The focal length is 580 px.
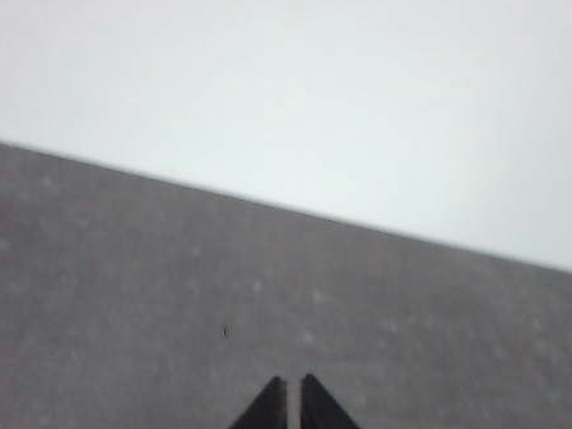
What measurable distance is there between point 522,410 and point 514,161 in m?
0.336

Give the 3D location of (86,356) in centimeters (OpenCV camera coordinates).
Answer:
(-15.0, 10.7, 43.8)

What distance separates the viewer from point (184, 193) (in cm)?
71.8

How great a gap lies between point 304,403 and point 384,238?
670 mm

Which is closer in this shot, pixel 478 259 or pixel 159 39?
pixel 159 39

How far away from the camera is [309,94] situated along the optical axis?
690mm

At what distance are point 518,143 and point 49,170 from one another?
56.0 cm

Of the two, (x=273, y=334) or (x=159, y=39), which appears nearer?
(x=273, y=334)

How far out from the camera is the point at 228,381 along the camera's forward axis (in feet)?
1.490

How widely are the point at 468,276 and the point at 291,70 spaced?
334 millimetres

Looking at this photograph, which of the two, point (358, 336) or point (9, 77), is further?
point (9, 77)

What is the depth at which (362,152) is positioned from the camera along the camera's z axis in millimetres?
726

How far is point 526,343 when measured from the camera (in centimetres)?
62.9

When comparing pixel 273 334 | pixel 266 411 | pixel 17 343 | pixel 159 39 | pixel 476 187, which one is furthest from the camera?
pixel 476 187

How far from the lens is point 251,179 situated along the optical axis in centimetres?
73.8

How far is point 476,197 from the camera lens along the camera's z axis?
76.4cm

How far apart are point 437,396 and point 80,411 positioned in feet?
0.977

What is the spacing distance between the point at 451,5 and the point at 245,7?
0.222m

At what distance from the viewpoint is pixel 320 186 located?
0.747 meters

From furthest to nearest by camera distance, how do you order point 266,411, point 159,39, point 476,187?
point 476,187
point 159,39
point 266,411

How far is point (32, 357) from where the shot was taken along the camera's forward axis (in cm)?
42.2

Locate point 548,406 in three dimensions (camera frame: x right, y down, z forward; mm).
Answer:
(247, 181, 539)

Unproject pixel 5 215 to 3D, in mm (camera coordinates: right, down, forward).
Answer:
(-270, 2, 572)
